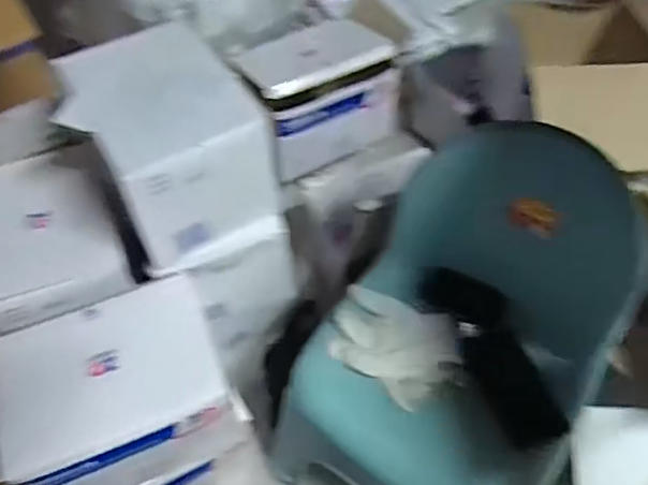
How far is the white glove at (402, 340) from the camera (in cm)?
79.8
